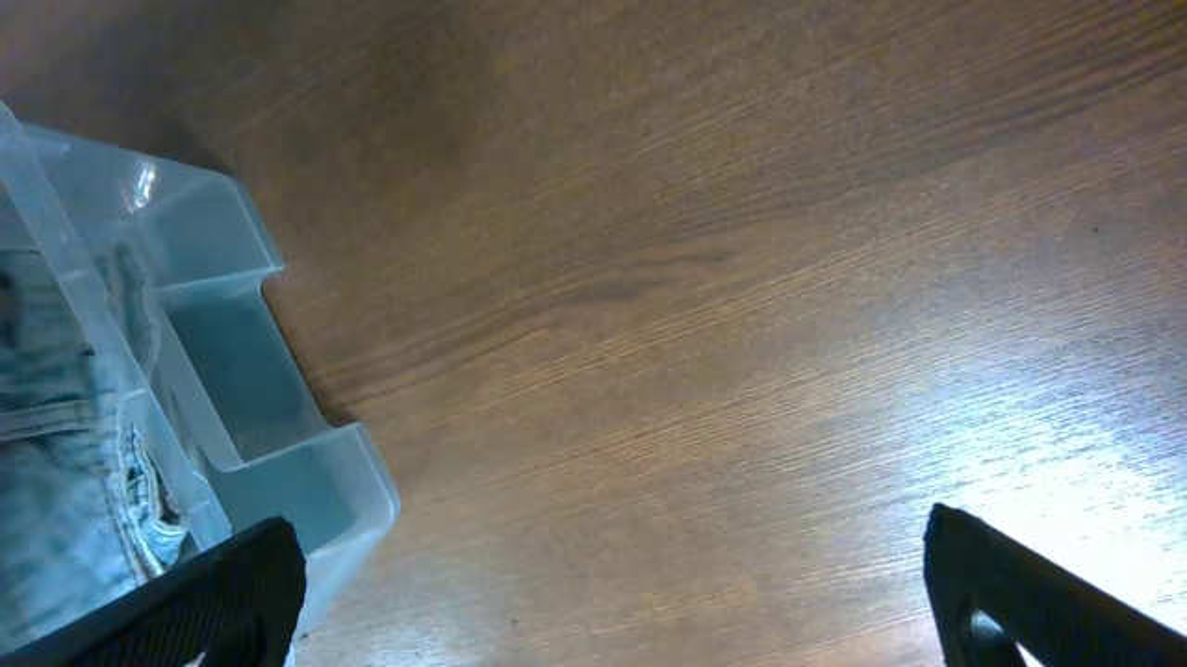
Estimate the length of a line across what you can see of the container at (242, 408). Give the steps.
Physical size ≈ 25.8 cm
Opposite edges: (67, 135), (355, 572)
Apparent size = sqrt((355 - 67)^2 + (572 - 135)^2) = 523 px
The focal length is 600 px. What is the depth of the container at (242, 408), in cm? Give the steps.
Depth = focal length * physical size / apparent size = 600 * 25.8 / 523 = 29.6 cm
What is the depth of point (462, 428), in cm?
35.6
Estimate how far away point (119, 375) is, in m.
0.23
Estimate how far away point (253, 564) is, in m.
0.08
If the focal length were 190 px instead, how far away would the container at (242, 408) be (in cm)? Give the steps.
Depth = focal length * physical size / apparent size = 190 * 25.8 / 523 = 9.4 cm
